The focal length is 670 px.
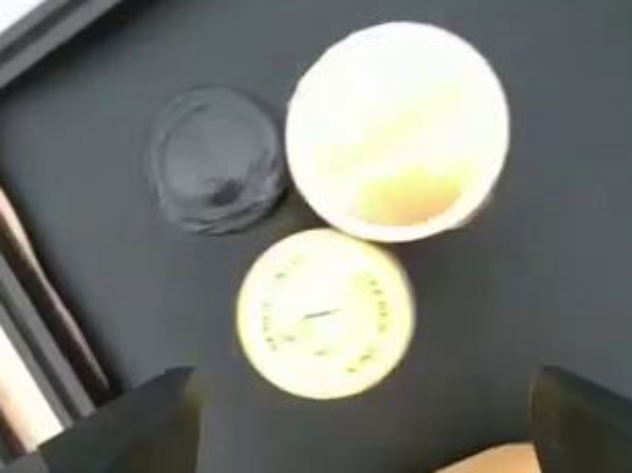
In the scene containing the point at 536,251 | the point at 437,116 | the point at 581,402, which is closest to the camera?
the point at 581,402

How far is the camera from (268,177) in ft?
0.635

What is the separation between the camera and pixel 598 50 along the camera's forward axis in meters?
0.282

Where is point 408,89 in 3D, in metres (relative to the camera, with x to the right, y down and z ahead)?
(0.024, -0.038, 0.180)

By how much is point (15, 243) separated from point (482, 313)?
0.701 ft

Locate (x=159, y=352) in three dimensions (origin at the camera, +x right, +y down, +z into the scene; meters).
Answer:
(-0.072, 0.053, 0.301)

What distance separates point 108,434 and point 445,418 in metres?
0.234

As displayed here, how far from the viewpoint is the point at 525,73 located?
0.285m

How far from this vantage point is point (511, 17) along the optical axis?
0.936ft

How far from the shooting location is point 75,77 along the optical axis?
0.997 ft

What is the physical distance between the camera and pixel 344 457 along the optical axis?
0.293 metres

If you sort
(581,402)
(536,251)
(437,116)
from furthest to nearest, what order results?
1. (536,251)
2. (437,116)
3. (581,402)

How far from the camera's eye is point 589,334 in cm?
28.3

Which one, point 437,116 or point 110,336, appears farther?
point 110,336

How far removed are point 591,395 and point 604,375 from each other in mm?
213

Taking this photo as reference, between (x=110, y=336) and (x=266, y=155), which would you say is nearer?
(x=266, y=155)

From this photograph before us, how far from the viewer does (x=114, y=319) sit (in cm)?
30.3

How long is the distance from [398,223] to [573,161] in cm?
13.2

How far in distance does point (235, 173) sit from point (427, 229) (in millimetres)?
57

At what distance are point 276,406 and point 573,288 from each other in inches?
5.44

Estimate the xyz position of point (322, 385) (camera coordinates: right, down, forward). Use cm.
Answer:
(0.2, 4.3, 19.1)

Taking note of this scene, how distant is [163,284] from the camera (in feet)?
0.987

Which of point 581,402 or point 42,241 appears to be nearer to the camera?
point 581,402
